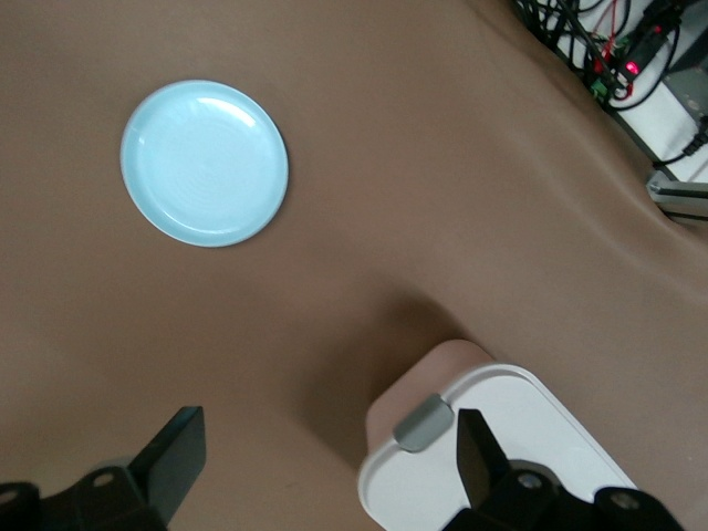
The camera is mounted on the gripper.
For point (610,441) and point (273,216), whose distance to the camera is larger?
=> point (610,441)
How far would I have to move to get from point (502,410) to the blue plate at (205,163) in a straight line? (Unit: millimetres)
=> 434mm
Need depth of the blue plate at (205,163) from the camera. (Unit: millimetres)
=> 502mm
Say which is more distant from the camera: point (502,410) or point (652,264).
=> point (652,264)
